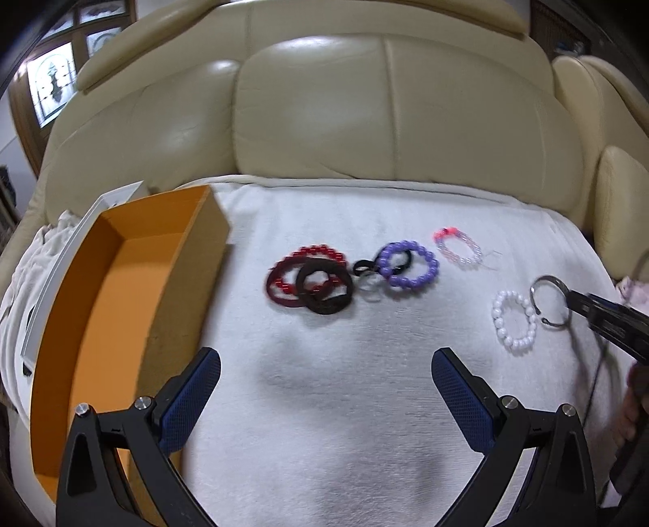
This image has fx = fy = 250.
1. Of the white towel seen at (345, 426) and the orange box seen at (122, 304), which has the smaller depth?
the white towel
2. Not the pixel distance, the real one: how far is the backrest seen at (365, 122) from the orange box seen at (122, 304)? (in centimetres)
roughly 36.9 cm
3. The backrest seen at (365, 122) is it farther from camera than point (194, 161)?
no
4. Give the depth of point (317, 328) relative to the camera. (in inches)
roughly 7.4 in
